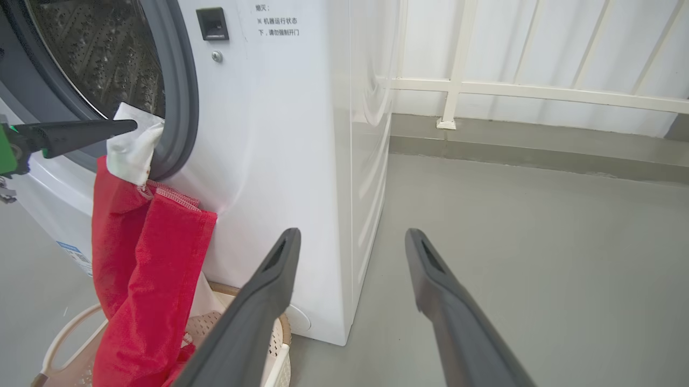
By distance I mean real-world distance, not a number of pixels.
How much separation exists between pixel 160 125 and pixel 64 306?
57.8 cm

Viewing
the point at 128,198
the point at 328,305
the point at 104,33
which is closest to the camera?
the point at 128,198

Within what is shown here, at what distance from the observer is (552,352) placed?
18.23 inches

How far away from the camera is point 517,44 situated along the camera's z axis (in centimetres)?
95.2

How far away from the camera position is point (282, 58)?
0.19 meters

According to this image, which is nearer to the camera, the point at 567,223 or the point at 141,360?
the point at 141,360

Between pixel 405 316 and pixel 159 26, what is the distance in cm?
55.5

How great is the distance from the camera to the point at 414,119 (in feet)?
3.75

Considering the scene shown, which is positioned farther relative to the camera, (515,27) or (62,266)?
(515,27)

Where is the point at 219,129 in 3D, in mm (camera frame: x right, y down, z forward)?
(-122, -86, 262)

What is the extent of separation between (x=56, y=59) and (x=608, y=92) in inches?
58.76

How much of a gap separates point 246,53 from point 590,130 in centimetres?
139.6

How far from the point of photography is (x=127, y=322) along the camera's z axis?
32.5 cm

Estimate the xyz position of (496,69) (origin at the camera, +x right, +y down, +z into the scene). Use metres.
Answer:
(0.611, -0.580, 1.016)

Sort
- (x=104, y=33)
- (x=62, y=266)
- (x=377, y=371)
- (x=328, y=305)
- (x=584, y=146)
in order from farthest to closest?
(x=584, y=146) → (x=62, y=266) → (x=104, y=33) → (x=377, y=371) → (x=328, y=305)

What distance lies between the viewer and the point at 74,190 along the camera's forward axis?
401 millimetres

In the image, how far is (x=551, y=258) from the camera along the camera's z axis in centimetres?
63.0

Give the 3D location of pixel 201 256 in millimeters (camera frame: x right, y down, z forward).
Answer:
(-185, 53, 345)

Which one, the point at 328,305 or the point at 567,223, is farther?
the point at 567,223

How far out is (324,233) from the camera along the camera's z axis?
0.29 metres

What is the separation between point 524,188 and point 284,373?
0.90m

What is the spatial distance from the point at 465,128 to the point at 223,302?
3.512 ft

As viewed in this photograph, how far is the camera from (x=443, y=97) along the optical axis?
1085 millimetres
